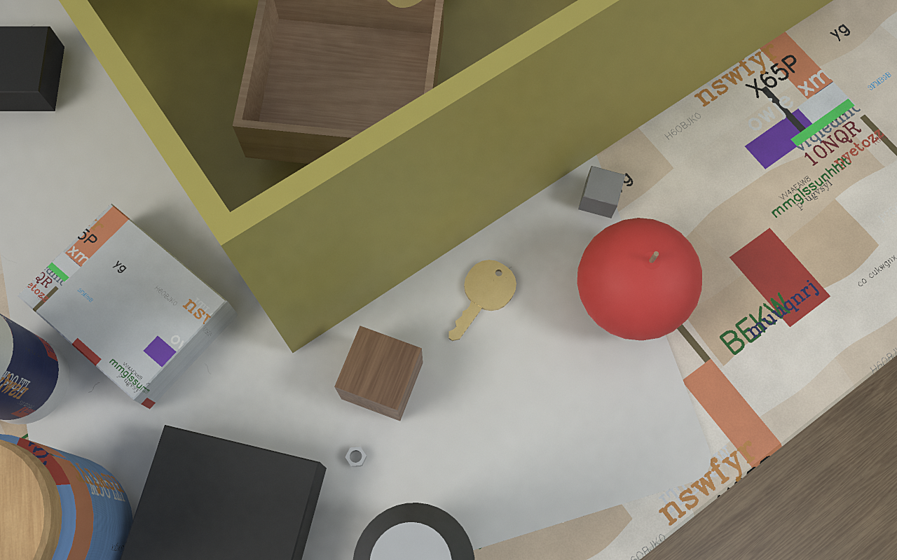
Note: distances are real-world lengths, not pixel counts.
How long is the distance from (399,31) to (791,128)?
24.1 centimetres

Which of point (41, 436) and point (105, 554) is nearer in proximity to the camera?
point (105, 554)

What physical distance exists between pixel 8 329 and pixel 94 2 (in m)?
0.238

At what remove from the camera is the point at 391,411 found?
1.512 feet

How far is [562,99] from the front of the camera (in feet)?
1.377

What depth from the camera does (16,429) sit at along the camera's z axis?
0.479m

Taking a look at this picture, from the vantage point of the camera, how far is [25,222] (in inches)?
20.24

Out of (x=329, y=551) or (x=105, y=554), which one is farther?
(x=329, y=551)

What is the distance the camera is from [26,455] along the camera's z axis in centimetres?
37.5

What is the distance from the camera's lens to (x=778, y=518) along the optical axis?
4.423ft

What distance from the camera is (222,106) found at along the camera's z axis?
535 millimetres

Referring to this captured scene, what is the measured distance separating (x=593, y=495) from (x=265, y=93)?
284 millimetres

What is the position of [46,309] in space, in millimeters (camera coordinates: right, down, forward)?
(-210, 15, 469)

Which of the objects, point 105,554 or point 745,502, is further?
point 745,502

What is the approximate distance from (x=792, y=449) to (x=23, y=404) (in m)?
1.206

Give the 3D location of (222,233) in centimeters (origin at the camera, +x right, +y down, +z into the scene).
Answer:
(-8.3, -1.7, 33.2)

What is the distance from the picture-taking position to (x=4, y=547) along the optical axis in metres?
0.362
